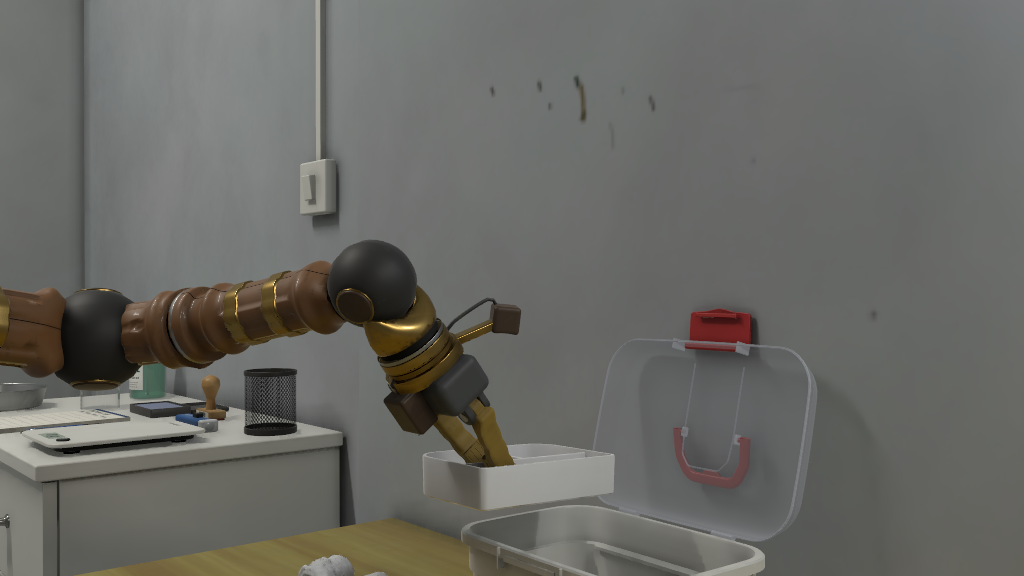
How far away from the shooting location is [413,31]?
139.0 cm

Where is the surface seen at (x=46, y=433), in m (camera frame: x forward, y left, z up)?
(1.403, 0.671, -0.210)

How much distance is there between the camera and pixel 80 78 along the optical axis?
2577 mm

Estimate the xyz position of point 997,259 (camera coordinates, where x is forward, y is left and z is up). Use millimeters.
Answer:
(765, -382, 22)

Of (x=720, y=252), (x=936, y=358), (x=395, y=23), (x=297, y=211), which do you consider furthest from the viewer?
(x=297, y=211)

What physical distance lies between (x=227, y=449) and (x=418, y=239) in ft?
1.360

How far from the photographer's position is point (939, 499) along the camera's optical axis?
801 mm

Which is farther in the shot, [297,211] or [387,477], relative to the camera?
[297,211]

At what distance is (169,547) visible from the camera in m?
1.372

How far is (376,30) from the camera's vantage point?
1.466m

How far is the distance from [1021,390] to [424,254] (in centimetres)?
81.6

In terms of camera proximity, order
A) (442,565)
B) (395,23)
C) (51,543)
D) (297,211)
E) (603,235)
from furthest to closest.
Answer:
(297,211) → (395,23) → (51,543) → (442,565) → (603,235)

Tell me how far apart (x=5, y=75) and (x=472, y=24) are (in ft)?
5.618

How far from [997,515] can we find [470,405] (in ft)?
1.399

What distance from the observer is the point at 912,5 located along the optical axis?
2.684ft

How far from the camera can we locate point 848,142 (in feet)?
2.835

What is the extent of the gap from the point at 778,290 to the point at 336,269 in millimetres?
419

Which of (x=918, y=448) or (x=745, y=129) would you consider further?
(x=745, y=129)

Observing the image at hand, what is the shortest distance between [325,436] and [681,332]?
0.712m

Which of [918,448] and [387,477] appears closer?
[918,448]

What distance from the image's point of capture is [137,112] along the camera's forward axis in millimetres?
2268

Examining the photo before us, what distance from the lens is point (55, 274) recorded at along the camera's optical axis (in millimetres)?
2537

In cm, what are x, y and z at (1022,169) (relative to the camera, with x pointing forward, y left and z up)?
(75.0, -39.4, 9.1)
